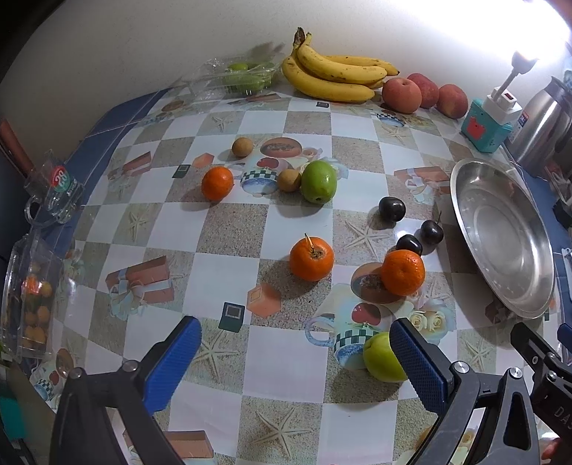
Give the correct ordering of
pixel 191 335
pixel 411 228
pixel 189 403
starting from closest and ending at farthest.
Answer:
pixel 191 335
pixel 189 403
pixel 411 228

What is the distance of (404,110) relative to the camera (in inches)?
12.57

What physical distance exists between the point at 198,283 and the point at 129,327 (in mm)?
94

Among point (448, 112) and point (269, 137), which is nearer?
point (269, 137)

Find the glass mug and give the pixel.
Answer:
(54, 190)

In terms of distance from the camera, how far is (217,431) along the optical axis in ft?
0.42

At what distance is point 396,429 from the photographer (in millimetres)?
120

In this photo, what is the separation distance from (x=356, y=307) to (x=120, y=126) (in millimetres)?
585

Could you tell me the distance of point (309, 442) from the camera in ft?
0.41

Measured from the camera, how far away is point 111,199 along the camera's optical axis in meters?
0.26

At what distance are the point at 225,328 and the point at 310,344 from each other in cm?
7.3

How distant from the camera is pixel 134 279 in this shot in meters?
0.20

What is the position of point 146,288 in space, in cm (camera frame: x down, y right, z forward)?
(5.4, -14.4, 19.6)

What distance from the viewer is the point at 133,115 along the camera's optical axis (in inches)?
15.62

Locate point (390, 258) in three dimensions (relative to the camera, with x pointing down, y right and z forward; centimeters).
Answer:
(2.1, 8.7, 17.3)

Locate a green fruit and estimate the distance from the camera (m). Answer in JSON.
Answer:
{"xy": [382, 358], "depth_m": 0.131}

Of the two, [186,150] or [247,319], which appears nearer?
[247,319]

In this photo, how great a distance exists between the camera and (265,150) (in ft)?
0.92

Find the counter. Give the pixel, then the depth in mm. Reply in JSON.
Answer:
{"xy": [230, 231], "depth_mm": 223}

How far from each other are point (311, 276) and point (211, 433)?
0.17 meters
